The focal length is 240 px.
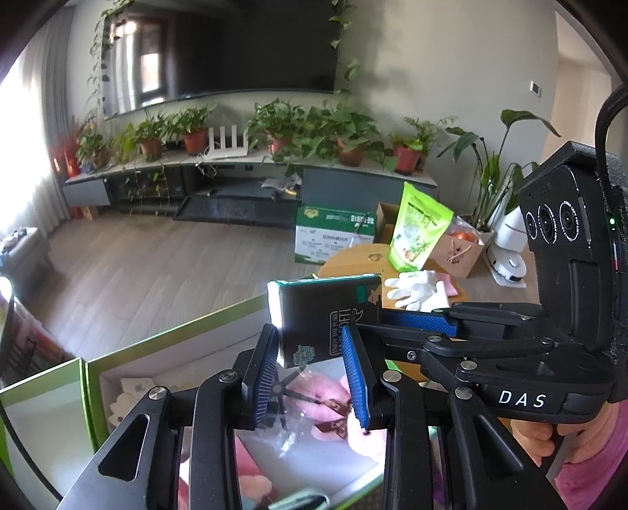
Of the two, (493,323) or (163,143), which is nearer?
(493,323)

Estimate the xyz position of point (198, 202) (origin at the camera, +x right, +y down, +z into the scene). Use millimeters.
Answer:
(-652, -375, 1240)

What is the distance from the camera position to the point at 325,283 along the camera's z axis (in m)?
0.12

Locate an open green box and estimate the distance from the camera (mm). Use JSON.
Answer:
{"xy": [177, 334], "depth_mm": 203}

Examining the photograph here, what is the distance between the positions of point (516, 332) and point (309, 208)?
3.270 ft

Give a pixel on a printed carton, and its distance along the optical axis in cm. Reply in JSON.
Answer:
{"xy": [333, 235], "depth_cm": 103.6}

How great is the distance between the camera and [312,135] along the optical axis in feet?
3.32

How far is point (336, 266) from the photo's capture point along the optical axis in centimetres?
56.1

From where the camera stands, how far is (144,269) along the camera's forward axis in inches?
41.35

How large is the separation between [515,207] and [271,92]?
1.36 m

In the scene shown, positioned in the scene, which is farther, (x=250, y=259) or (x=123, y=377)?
(x=250, y=259)

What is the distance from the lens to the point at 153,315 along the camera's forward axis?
869mm

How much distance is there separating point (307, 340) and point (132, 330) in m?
1.05

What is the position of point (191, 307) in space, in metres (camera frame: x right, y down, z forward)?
(-0.512, 0.167, 0.924)

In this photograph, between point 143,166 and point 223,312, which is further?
point 143,166

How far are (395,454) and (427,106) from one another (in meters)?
1.48

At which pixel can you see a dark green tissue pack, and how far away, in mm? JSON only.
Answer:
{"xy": [325, 314], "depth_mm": 119}

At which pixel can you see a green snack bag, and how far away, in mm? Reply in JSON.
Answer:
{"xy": [419, 232], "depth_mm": 506}

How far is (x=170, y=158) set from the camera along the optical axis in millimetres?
1137

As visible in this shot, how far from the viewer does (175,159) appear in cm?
112.9

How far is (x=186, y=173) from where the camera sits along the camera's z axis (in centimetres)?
117.4
